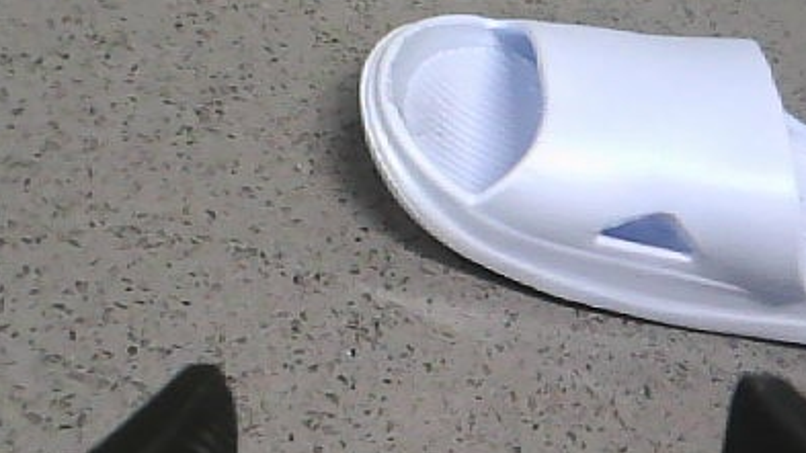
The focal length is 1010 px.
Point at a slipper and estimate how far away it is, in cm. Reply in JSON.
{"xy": [626, 173], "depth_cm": 28.0}
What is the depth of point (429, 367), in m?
0.27
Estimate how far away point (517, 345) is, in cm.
28.5
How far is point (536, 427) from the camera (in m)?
0.27
